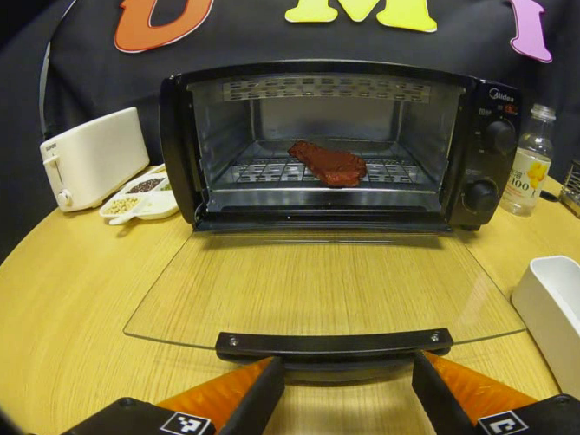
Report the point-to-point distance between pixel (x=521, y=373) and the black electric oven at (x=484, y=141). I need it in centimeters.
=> 21.3 cm.
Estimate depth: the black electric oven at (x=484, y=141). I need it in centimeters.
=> 18.5 cm.
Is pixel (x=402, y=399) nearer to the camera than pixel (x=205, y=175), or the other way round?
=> Pixel (x=402, y=399).
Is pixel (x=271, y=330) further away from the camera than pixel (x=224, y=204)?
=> No.
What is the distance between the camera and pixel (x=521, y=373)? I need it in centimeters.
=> 10.6 cm.
